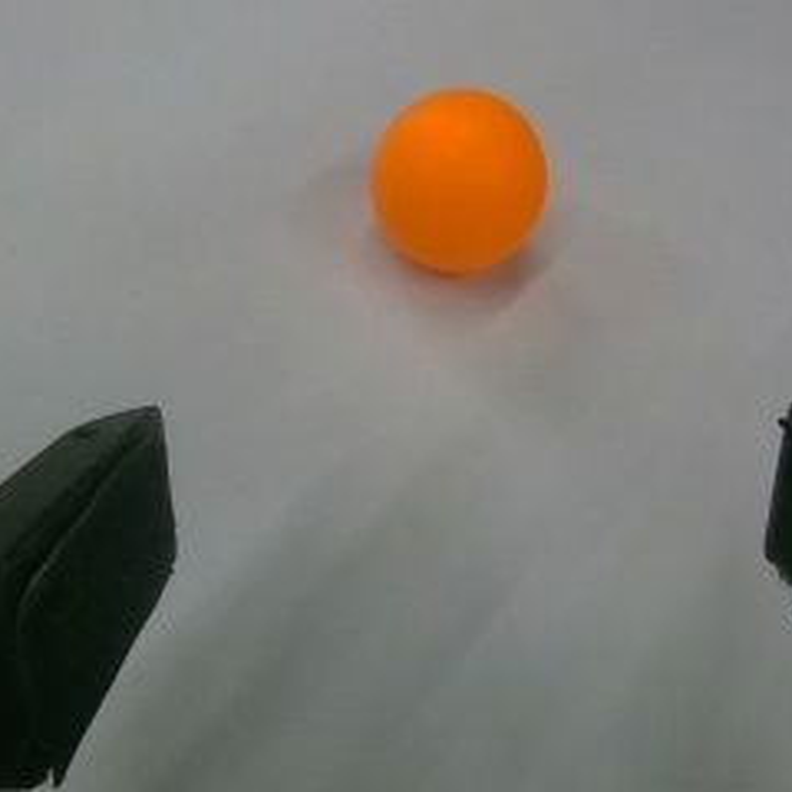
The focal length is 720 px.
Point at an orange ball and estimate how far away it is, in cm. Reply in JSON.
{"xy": [460, 156], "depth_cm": 14.6}
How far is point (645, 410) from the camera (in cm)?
16.1
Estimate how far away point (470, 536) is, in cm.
14.1
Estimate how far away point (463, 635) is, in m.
0.131
